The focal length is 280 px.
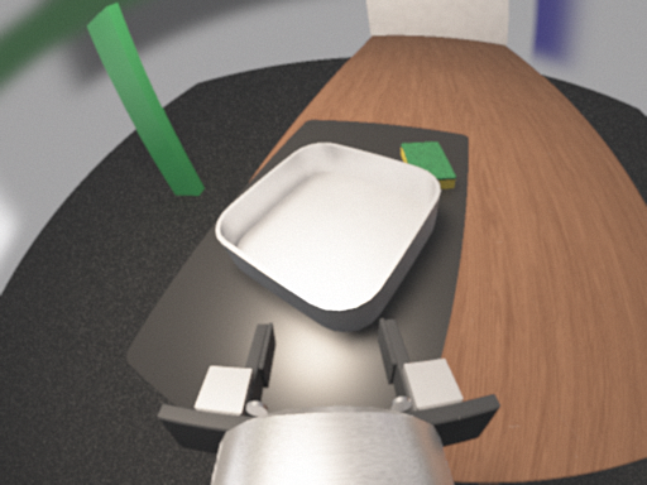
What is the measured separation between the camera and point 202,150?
2.456 meters

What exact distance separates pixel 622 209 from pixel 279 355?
0.665m

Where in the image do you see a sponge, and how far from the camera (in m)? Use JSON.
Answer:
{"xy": [430, 162], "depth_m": 0.428}

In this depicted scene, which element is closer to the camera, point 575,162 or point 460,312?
point 460,312

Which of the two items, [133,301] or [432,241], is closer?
[432,241]

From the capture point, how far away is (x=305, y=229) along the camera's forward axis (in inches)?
16.08

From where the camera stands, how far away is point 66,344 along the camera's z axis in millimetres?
1255

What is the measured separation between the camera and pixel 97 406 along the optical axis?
974 millimetres

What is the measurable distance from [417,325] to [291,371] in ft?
0.490

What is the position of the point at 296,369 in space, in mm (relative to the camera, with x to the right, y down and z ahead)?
(-30, 139, 282)

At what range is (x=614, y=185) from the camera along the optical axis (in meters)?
0.352

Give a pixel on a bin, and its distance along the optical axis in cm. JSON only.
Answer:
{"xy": [332, 231], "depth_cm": 39.6}

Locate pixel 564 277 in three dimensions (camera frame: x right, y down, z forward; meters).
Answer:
(0.329, 0.048, 0.277)

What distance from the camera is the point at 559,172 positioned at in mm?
401

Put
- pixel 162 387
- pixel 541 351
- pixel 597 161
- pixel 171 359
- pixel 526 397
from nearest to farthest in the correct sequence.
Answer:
pixel 526 397 < pixel 541 351 < pixel 162 387 < pixel 171 359 < pixel 597 161

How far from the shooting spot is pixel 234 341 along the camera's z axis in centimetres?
31.4

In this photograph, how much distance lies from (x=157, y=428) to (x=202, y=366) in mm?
1109

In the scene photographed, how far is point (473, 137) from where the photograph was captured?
0.506 metres

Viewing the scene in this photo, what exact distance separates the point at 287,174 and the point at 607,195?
0.637 meters
